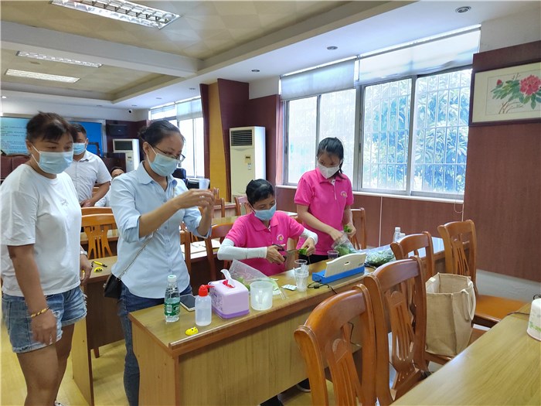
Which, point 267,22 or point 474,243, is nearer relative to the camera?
point 474,243

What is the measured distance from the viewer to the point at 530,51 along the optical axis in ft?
9.99

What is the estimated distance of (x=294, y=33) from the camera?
4074mm

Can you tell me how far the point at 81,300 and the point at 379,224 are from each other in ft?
11.8

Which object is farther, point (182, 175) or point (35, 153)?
point (182, 175)

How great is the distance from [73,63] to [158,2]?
3.06m

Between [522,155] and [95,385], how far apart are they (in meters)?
3.85

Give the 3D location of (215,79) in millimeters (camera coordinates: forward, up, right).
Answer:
(5941, 2131, -952)

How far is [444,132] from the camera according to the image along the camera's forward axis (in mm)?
3945

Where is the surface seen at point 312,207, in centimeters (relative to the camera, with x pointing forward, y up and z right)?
(228, -3, 28)

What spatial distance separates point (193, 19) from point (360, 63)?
2171 mm

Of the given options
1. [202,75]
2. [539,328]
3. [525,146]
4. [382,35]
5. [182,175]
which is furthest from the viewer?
[182,175]

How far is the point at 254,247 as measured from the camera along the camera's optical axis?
195cm

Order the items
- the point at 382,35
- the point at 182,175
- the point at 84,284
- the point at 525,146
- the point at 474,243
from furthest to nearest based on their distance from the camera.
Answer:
1. the point at 182,175
2. the point at 382,35
3. the point at 525,146
4. the point at 474,243
5. the point at 84,284

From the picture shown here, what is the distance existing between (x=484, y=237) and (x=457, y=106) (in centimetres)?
146

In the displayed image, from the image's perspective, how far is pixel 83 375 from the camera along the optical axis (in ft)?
6.54

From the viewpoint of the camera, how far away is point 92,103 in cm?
867

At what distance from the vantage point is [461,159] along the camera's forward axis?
3832 millimetres

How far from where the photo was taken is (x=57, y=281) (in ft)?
4.48

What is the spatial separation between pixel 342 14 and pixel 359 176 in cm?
204

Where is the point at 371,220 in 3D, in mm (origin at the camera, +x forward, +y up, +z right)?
(4434, -219, 1297)

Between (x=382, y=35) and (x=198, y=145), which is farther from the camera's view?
(x=198, y=145)

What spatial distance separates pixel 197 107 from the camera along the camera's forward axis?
300 inches
